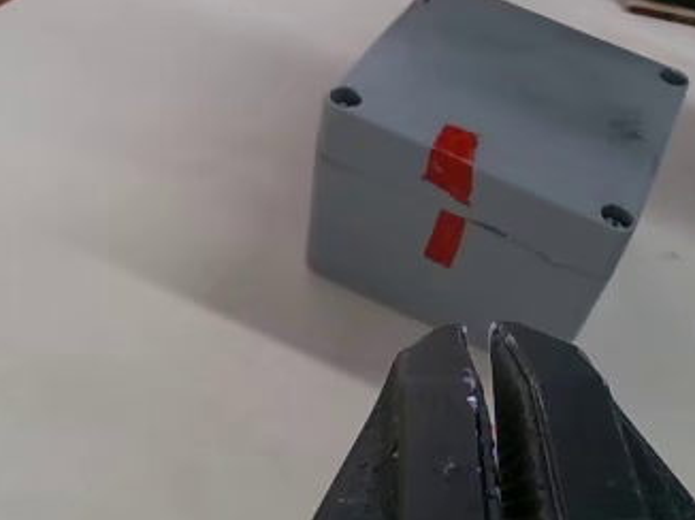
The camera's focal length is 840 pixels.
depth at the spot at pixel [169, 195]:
239 mm
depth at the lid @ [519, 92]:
204 mm
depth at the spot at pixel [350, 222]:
210 mm
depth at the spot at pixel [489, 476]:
67 mm
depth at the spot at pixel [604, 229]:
179 mm
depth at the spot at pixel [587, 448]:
69 mm
